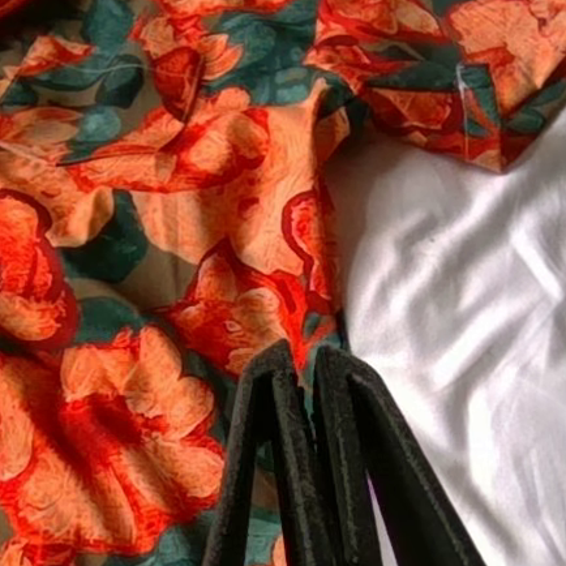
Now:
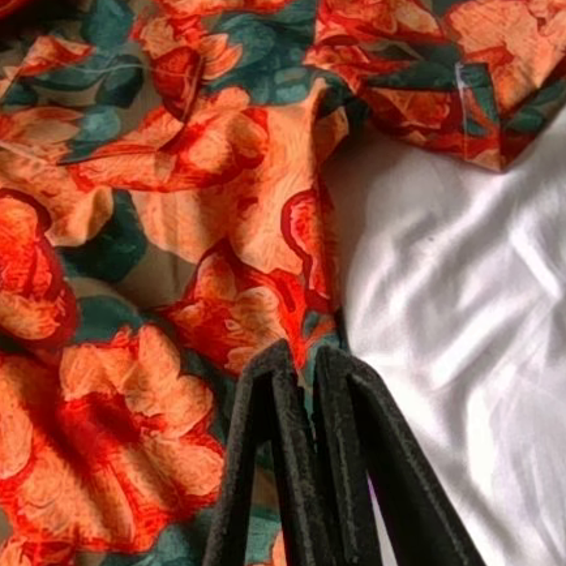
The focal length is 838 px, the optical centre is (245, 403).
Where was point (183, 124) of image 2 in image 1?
[183, 124]
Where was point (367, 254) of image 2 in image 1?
[367, 256]
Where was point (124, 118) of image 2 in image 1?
[124, 118]
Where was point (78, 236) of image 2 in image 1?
[79, 237]
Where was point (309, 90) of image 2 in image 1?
[310, 91]
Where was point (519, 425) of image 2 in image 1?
[521, 427]
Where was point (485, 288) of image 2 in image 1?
[486, 289]
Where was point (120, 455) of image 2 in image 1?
[121, 457]
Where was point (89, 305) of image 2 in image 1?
[89, 306]
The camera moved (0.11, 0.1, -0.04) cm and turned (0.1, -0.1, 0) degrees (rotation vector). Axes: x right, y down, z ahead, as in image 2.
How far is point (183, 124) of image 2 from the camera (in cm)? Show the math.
Match in image 1: (183, 124)
Lens distortion: small
Without the rotation = (183, 124) rotated by (-0.1, 0.1, 0) degrees = (185, 126)
Shift in x = 185 - 183 = 2 px, too small to triangulate
Depth ≈ 42.0 cm
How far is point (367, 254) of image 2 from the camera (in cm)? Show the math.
Match in image 1: (367, 256)
Lens distortion: small
Without the rotation = (367, 256) rotated by (-0.1, 0.1, 0) degrees = (368, 257)
Shift in y = 257 - 254 = 3 px, too small to triangulate
Depth ≈ 36.3 cm
